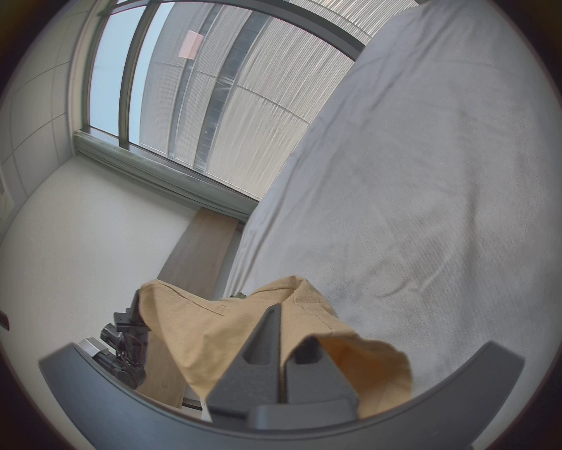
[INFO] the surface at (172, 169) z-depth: 110.9 cm.
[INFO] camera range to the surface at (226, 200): 128.3 cm.
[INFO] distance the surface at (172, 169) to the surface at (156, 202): 38.9 cm.
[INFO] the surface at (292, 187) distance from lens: 54.3 cm.
